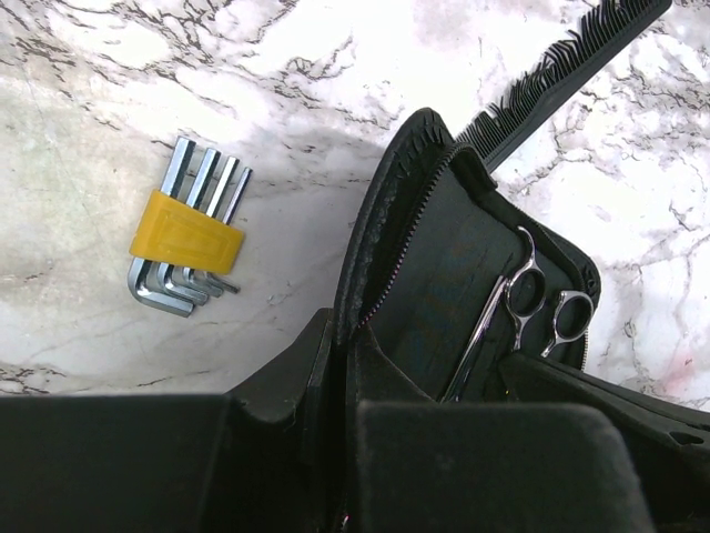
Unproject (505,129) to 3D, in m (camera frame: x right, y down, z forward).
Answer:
(0.066, -0.064, 0.193)

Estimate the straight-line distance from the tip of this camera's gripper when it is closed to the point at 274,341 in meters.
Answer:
0.040

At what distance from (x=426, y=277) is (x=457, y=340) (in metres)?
0.038

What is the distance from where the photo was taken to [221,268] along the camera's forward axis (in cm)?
15.8

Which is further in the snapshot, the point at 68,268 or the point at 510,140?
the point at 510,140

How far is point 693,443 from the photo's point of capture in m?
0.144

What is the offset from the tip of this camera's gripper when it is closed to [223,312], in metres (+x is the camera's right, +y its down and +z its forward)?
(-0.045, -0.003, 0.018)

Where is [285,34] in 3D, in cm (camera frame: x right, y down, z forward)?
(-2.6, -8.4, 15.3)

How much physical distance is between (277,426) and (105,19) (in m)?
0.148

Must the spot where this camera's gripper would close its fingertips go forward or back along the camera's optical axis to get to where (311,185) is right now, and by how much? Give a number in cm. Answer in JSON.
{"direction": "forward", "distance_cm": 1.9}

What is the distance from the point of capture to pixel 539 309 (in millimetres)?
222

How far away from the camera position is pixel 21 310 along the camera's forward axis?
143mm

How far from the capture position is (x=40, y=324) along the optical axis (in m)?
0.146

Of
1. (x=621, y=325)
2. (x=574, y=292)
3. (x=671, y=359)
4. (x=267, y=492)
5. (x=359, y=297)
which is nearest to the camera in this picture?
(x=267, y=492)

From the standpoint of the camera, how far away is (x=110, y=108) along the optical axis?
139 millimetres

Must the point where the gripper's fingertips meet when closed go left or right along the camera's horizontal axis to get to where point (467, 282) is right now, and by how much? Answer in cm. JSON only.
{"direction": "right", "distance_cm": 5.7}

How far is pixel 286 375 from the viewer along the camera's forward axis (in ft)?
0.294

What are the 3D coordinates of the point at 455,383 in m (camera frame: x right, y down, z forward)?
(0.047, 0.054, 0.208)

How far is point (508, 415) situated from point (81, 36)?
16.2 centimetres

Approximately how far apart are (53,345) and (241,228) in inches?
2.98

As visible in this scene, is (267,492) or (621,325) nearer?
(267,492)

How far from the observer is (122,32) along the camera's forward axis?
0.445 ft

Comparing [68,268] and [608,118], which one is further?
[608,118]

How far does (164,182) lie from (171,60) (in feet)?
0.132

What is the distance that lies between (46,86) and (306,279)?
0.106 m

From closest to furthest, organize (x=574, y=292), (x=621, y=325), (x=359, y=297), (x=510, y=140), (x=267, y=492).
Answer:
(x=267, y=492) < (x=359, y=297) < (x=510, y=140) < (x=574, y=292) < (x=621, y=325)

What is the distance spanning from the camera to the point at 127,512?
0.097ft
